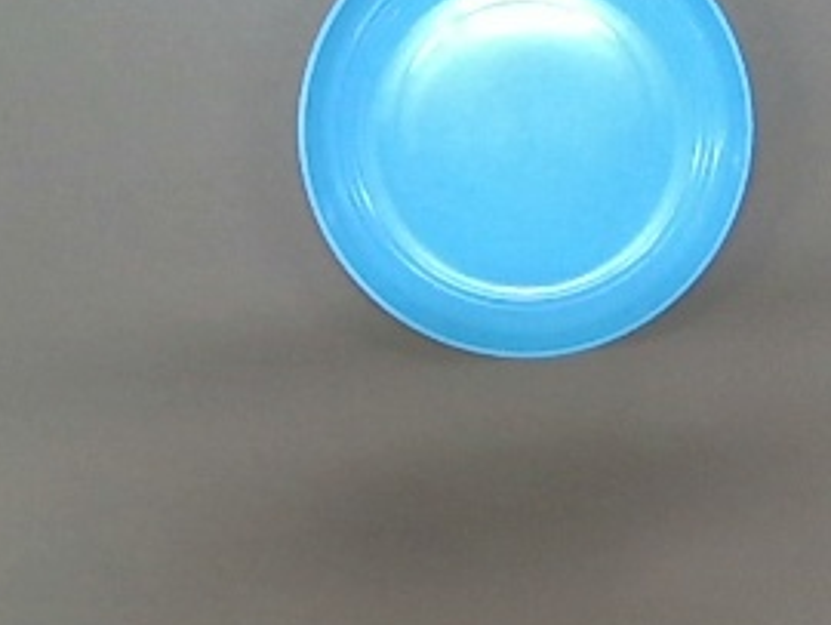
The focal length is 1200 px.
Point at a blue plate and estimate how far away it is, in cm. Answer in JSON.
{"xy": [524, 93], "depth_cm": 53.4}
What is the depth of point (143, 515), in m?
0.58
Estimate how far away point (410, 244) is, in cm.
54.7
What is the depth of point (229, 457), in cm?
57.8
